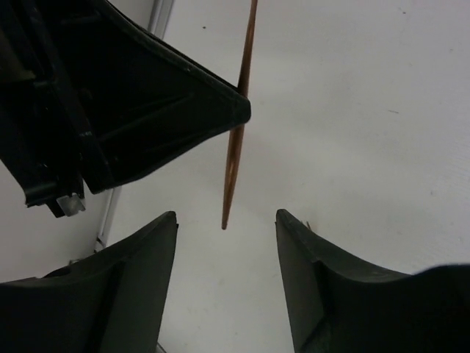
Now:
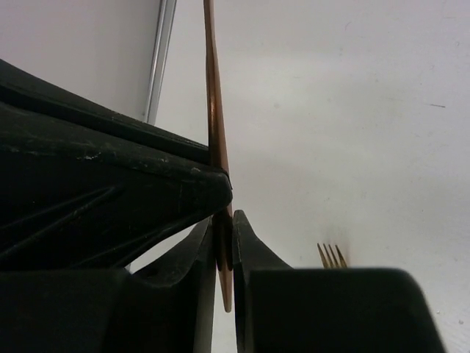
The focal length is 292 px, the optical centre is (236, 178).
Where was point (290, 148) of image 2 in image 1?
[277, 136]
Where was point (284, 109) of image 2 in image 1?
[275, 102]
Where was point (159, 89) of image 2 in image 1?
hidden
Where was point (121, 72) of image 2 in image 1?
hidden
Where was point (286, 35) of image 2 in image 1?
[282, 38]
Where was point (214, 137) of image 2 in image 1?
moved
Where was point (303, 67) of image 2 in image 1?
[295, 67]
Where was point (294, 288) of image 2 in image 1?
on the gripper
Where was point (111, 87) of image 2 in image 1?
hidden
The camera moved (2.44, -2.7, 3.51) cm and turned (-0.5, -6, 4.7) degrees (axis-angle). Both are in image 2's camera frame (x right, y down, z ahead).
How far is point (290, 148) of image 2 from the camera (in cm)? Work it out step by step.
In image 1: (277, 136)
Lens distortion: small
With the camera's turn undone = (277, 136) rotated by (0.5, 6, -4.7) degrees = (305, 128)
Parallax in y = 128 - 148 = -20 px
Pixels from centre = 128 - 178 = -50 px
Depth = (focal length * move down - pixels from centre * move ahead) / parallax = (292 * (-2.7) - (-50) * 3.51) / (-20) = (-788.4 - (-175.5)) / (-20) = -612.9 / (-20) = 30.6 cm
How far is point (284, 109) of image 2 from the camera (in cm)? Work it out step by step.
In image 1: (275, 102)
Lens distortion: small
With the camera's turn undone = (275, 102) rotated by (0.5, 6, -4.7) degrees = (300, 94)
Parallax in x = 300 - 284 = 16 px
Pixels from centre = 300 - 236 = 64 px
Depth = (focal length * move right - pixels from centre * move ahead) / parallax = (292 * 2.44 - 64 * 3.51) / 16 = (712.48 - 224.64) / 16 = 487.84 / 16 = 30.5 cm
